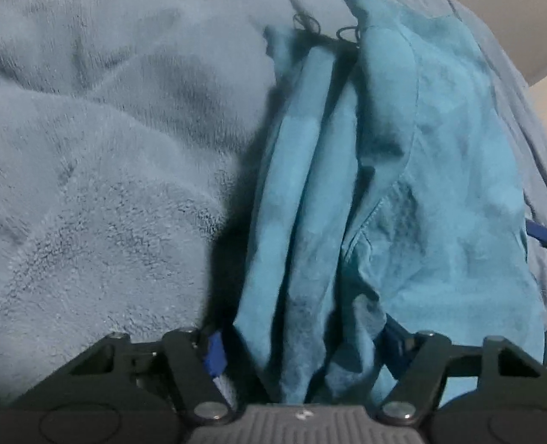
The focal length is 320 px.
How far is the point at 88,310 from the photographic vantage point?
13.5 cm

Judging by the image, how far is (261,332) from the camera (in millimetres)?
133

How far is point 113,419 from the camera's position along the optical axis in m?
0.051

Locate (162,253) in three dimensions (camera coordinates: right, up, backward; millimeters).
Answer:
(-60, -16, -165)

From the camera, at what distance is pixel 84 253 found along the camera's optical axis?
0.471 ft

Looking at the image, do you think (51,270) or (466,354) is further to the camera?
(51,270)

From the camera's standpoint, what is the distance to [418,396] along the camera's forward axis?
6.0 centimetres

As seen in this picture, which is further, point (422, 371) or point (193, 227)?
point (193, 227)

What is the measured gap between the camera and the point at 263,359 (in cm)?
13.1

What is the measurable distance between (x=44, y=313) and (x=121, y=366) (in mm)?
80

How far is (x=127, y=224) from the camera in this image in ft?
0.526

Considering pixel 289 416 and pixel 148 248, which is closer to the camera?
pixel 289 416

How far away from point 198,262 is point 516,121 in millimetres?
898

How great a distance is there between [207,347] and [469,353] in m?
0.087

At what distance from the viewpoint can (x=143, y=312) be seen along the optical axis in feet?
0.491

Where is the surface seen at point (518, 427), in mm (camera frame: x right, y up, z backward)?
(48, -40, -39)

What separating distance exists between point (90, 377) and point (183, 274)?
4.12 inches

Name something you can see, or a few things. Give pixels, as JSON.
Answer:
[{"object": "fleecy light-blue blanket", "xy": [82, 169]}, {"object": "teal garment", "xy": [403, 195]}]
